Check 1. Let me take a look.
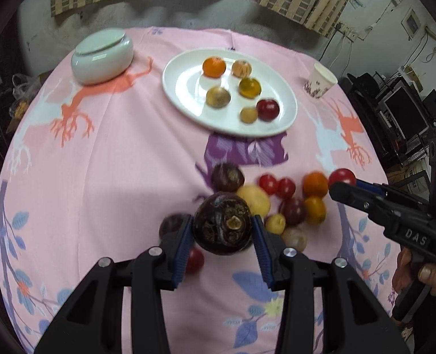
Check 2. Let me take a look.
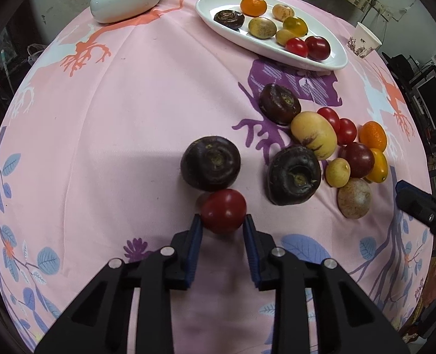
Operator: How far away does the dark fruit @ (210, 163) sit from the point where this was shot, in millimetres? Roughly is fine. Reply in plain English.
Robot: Close to 120 millimeters.
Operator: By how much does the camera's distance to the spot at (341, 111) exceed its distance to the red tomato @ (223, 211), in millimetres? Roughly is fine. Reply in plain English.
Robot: 69 millimeters more distance.
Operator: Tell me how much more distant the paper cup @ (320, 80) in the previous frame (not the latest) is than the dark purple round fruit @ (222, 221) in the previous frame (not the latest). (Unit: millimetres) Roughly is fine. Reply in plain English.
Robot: By about 209 millimeters.
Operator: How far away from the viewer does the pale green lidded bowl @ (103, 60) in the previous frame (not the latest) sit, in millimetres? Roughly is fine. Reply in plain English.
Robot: Roughly 210 millimeters.
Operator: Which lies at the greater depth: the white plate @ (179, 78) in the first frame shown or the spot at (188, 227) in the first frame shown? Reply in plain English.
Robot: That's the white plate @ (179, 78) in the first frame shown.
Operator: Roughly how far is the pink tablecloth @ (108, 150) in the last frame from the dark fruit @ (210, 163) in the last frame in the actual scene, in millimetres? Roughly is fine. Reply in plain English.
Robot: About 89 millimeters apart.
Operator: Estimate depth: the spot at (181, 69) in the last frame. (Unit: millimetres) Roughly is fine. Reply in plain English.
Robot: I'd estimate 156 millimeters.
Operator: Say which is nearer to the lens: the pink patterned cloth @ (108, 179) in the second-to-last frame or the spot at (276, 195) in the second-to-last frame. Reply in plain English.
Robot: The pink patterned cloth @ (108, 179) in the second-to-last frame is closer to the camera.
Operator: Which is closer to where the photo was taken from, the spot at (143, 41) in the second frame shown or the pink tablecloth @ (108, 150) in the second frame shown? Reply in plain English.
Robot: The pink tablecloth @ (108, 150) in the second frame shown is closer to the camera.
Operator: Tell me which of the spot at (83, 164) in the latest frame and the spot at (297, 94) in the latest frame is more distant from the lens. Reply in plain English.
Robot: It would be the spot at (297, 94) in the latest frame.
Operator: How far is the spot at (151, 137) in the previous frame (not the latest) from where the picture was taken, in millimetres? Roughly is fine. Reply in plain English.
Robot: Looks like 229 millimeters.
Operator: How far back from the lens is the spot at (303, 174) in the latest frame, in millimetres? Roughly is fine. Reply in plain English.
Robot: The depth is 121 millimeters.
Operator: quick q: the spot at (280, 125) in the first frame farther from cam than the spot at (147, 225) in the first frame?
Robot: yes
